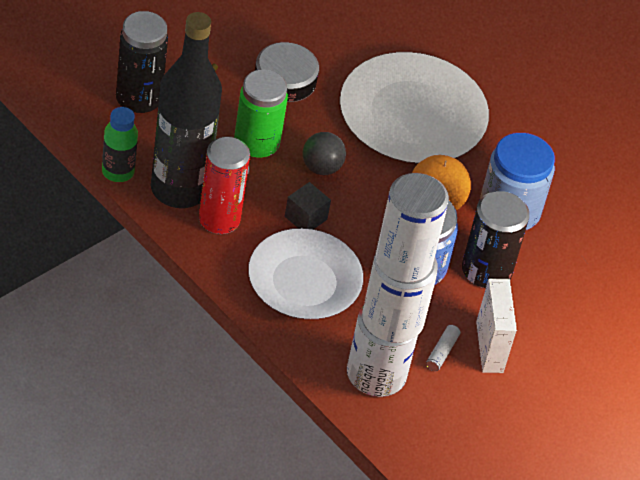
Q1. How far do you reckon the battery seen at (443, 348) is from the can seen at (224, 185) in meters?
A1. 0.34 metres

Q2. Any idea how far the spot at pixel (479, 251) is from the bottle seen at (186, 119) in meters?
A2. 0.40 metres

Q3. What's the z-distance of the spot at pixel (101, 61) from the camera in meters?
A3. 3.11 metres

Q4. Less than 1.9 metres between the lens and the battery seen at (443, 348)? Yes or no?
A4. no

